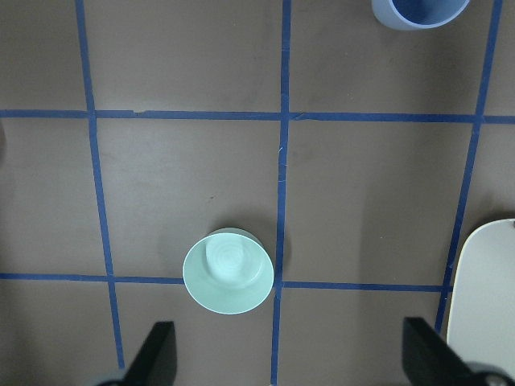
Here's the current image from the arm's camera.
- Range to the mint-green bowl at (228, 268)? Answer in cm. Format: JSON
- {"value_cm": 53}
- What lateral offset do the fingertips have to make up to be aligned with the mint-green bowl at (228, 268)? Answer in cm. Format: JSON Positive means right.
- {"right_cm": -6}
